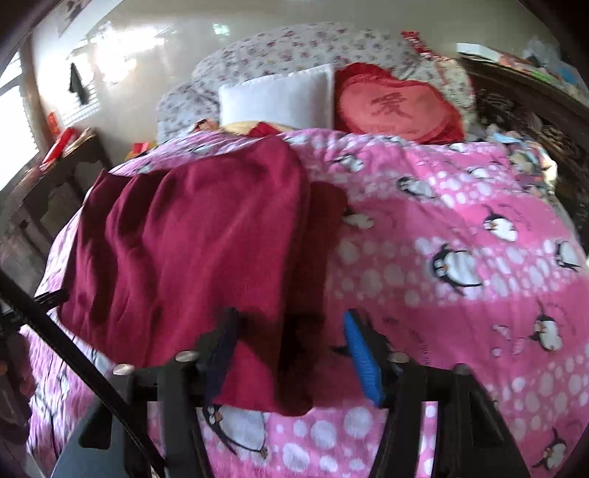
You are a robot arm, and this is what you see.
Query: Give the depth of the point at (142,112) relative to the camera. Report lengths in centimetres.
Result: 107.7
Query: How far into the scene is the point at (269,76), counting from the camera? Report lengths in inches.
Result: 25.5
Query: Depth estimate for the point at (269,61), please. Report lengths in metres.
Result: 0.637
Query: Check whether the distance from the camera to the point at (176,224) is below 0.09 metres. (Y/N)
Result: N.
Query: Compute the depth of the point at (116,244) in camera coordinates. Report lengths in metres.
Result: 0.199
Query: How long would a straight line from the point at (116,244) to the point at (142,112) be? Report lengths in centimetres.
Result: 145.6
